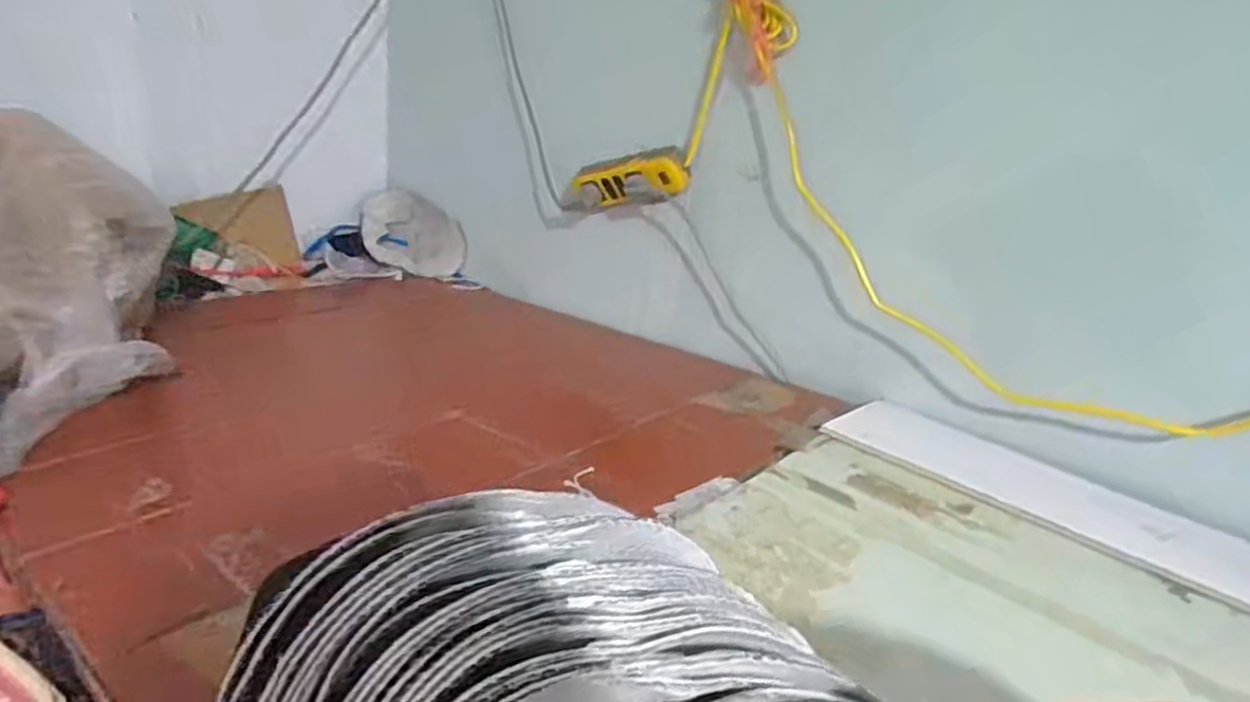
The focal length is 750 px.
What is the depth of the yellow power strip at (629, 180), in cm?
110.7
